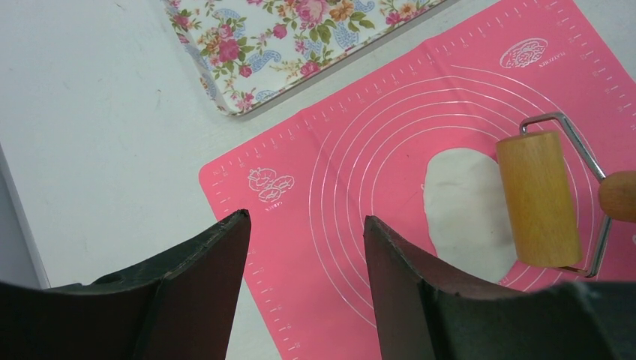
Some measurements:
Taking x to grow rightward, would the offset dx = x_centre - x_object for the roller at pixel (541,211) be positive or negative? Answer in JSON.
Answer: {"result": "negative"}
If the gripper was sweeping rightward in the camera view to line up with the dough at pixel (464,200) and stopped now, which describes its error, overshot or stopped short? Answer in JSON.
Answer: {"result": "stopped short"}
